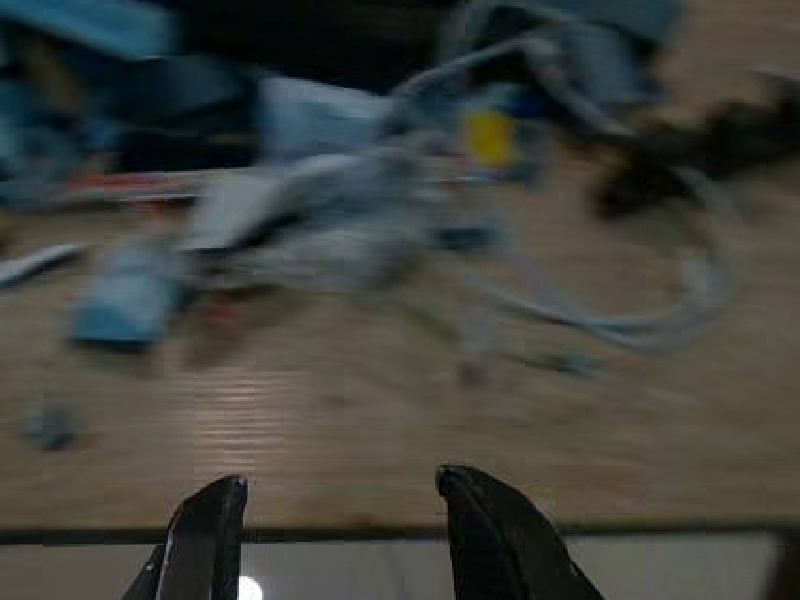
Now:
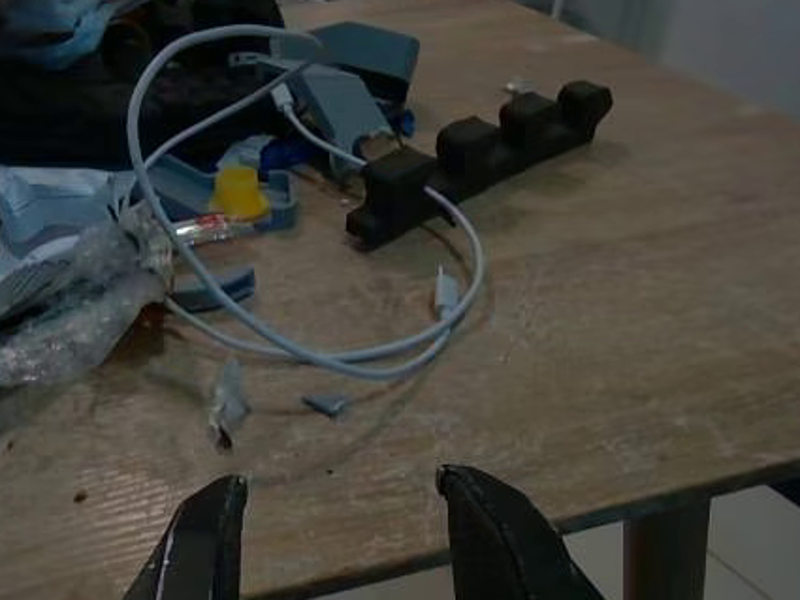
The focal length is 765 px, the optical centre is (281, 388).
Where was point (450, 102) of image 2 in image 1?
[700, 75]
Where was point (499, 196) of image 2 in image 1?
[751, 186]
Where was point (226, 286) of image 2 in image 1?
[473, 229]
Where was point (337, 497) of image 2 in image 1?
[577, 452]
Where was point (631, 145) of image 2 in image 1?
out of view
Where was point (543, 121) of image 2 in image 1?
out of view
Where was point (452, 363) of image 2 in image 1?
[695, 348]
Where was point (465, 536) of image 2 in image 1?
on the gripper
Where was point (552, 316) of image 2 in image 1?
out of view
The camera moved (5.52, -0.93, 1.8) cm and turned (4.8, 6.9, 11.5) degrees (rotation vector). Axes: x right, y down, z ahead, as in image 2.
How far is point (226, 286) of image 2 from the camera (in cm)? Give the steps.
Same point in image 1: (473, 229)
Lens distortion: small
Corrected for the turn = (473, 229) rotated by (-4.8, -6.9, -11.5) degrees = (348, 272)
Disparity in x = 348 - 226 = 122 px
Pixels from centre = 348 - 281 = 67 px
Depth = (focal length × move right - pixels from centre × move ahead) / disparity = (765 × 5.52 - 67 × 1.8) / 122 = (4222.8 - 120.6) / 122 = 4102.2 / 122 = 33.6 cm
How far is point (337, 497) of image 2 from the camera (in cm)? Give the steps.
Same point in image 1: (577, 452)
Lens distortion: small
Corrected for the turn = (577, 452) rotated by (-4.8, -6.9, -11.5) degrees = (490, 463)
Disparity in x = 490 - 337 = 153 px
Pixels from centre = 490 - 281 = 209 px
Depth = (focal length × move right - pixels from centre × move ahead) / disparity = (765 × 5.52 - 209 × 1.8) / 153 = (4222.8 - 376.2) / 153 = 3846.6 / 153 = 25.1 cm
